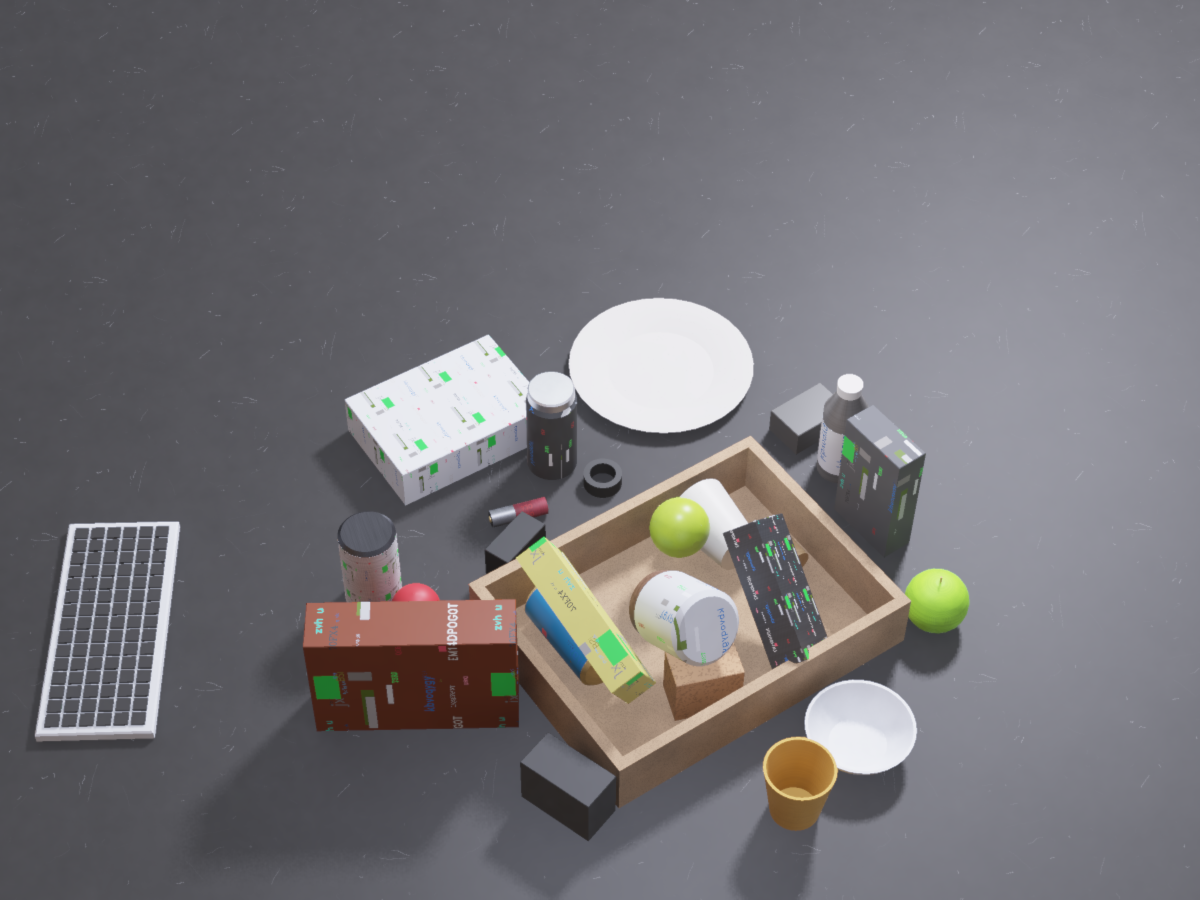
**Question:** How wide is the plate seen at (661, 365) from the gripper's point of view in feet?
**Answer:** approximately 0.8 feet

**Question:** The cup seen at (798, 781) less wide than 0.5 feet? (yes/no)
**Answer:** yes

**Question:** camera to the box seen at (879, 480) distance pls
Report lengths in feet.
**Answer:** approximately 8.1 feet

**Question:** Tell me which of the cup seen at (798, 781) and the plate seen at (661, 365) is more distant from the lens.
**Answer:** the plate

